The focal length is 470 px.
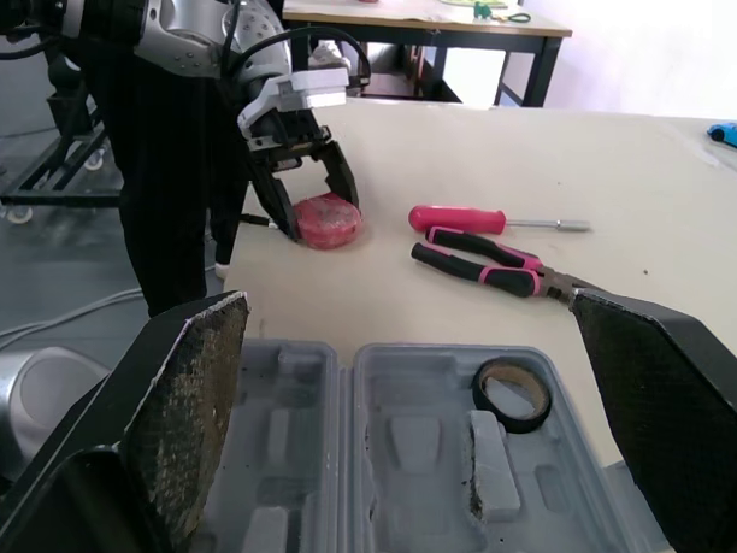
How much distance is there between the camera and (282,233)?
15.68 inches

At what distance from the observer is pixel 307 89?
1.070 feet

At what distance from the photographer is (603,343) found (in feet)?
0.294

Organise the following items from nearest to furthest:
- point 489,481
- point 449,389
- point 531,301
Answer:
point 489,481
point 449,389
point 531,301

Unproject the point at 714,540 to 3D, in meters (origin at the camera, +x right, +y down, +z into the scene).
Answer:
(0.045, 0.034, 0.061)

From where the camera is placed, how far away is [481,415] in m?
0.249

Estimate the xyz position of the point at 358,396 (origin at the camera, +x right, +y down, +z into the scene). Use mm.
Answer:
(-6, 62, 244)

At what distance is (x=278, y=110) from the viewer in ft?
1.145

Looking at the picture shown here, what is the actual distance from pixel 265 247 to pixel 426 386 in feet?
0.596

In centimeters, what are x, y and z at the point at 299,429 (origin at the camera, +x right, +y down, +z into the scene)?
(-3.6, 7.8, 24.1)

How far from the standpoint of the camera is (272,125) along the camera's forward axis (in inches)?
14.04

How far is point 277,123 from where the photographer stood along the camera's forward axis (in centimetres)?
35.5

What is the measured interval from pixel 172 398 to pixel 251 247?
0.324 m

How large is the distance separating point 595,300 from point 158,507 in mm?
83

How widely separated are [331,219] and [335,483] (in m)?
0.225

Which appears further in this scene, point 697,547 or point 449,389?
point 449,389

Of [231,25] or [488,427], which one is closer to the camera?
[488,427]

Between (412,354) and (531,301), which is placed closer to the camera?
(412,354)

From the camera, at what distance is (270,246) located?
382 mm

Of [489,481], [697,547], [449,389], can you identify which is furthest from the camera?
[449,389]

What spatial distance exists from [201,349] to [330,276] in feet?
0.922

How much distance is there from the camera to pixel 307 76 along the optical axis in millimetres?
324

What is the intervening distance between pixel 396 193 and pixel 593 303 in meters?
0.377
